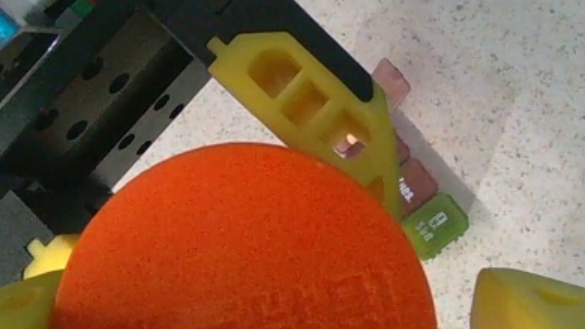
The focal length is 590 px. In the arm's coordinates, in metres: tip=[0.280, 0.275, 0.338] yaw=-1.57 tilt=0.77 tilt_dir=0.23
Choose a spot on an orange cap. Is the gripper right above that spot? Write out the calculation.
Orange cap: at (243, 295)
Where the gripper would land: (282, 298)
Offset right in the image ≈ -0.001 m
Offset up in the image ≈ 0.002 m
Image right, in the arm's axes = (cos(yaw), sin(yaw)) = (cos(-1.57), sin(-1.57)) = (0.001, -1.000)
Image up, in the arm's axes = (-sin(yaw), cos(yaw)) = (1.000, 0.001)
Move = offset right × image right + offset up × image up = -0.001 × (0.001, -1.000) + 0.002 × (1.000, 0.001) = (0.002, 0.001) m
Target = tip + move = (0.280, 0.275) + (0.002, 0.001) = (0.282, 0.276) m
Length of the move = √(0.002² + 0.001²) = 0.002 m
Lined up (within 0.02 m)? 0.002 < 0.02, so yes
